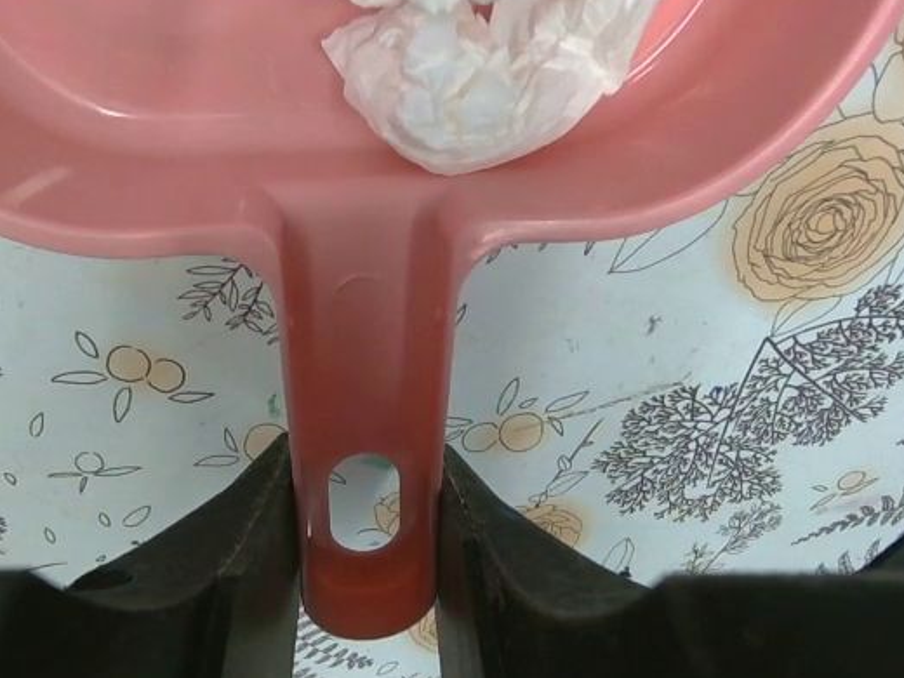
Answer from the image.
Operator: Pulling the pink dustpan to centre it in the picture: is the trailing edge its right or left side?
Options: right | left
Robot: left
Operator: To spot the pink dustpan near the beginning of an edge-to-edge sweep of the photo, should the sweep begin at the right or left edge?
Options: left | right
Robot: left
